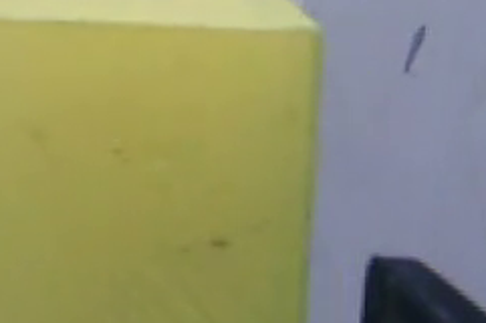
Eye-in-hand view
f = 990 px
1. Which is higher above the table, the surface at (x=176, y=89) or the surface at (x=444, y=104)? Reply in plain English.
The surface at (x=176, y=89) is higher.
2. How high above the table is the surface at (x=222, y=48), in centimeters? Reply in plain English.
Its height is 14.1 centimetres.
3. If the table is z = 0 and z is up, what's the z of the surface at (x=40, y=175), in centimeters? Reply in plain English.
It's 14.2 centimetres up.
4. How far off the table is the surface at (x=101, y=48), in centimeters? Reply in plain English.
Its height is 14.2 centimetres.
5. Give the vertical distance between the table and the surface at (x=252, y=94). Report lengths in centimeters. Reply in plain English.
It's 14.1 centimetres up.
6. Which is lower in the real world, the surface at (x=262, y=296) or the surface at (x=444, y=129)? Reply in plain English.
It's the surface at (x=444, y=129).
